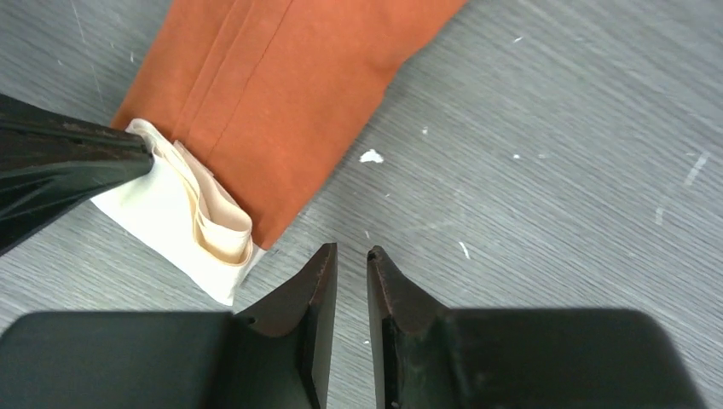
Operator: Where along the depth axis is the table at <554, 170>, counting from the camera, in inches?
Robot: Roughly 6.8 inches.
Operator: please estimate depth for point <672, 143>
[inches]
Robot: Roughly 6.7 inches.
Operator: Taking depth into account, what's the distance between point <661, 195> and the table at <554, 170>, in inches?
Robot: Roughly 2.1 inches.
Operator: Give me the depth of point <517, 142>. [inches]
Robot: Roughly 6.7 inches.
Operator: Determine whether point <378, 121> is positioned at a distance of less than 3 inches from the camera.
Robot: No.
Operator: Estimate the distance between the camera and point <604, 273>. [inches]
Robot: Roughly 7.3 inches.
Operator: How far does point <418, 230> sit from point <517, 142>, in inches?
Robot: Roughly 2.4 inches.
Operator: depth of point <661, 195>
[inches]
Robot: Roughly 6.9 inches.
